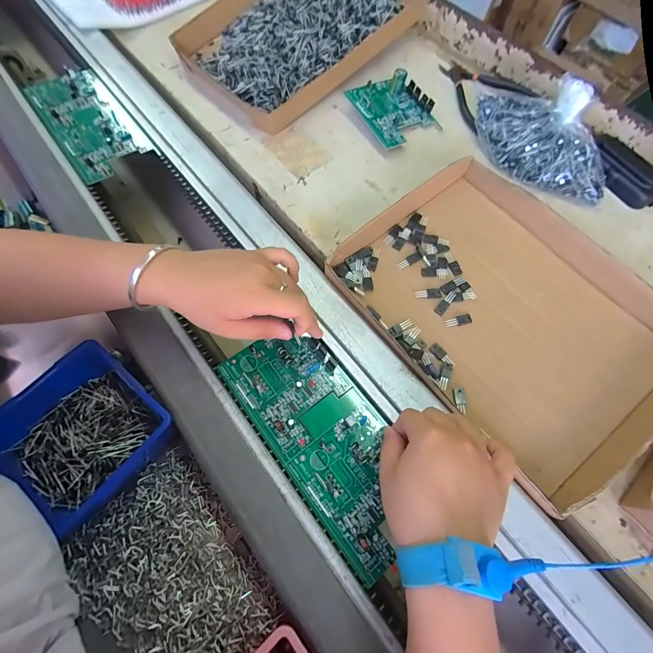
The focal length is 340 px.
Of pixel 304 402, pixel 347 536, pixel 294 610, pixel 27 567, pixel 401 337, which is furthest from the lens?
pixel 401 337

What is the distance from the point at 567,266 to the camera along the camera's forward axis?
37.0 cm

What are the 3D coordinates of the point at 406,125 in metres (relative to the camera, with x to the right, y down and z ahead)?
(0.109, -0.274, 0.463)

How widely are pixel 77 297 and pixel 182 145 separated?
256mm

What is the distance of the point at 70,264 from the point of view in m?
0.27

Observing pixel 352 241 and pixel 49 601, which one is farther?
pixel 352 241

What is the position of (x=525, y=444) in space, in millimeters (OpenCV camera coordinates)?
(183, 108, 313)

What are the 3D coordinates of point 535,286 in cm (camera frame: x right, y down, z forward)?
(22.7, -4.4, 37.0)

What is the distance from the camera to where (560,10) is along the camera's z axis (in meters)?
1.94

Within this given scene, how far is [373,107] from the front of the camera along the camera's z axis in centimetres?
46.4

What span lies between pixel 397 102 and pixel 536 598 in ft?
1.87

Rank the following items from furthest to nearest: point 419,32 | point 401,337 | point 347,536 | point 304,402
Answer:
1. point 419,32
2. point 401,337
3. point 304,402
4. point 347,536

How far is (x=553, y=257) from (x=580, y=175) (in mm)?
119

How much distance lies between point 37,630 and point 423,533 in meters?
0.23

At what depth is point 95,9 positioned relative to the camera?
57.9 cm

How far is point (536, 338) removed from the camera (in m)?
0.35

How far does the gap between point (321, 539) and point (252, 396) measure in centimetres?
12.9

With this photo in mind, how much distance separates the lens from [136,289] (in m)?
0.26

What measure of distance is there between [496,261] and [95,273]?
0.39 meters

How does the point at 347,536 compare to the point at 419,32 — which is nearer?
the point at 347,536

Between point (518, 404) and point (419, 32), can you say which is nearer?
point (518, 404)

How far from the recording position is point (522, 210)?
0.39 metres

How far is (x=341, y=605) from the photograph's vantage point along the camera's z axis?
0.24 metres
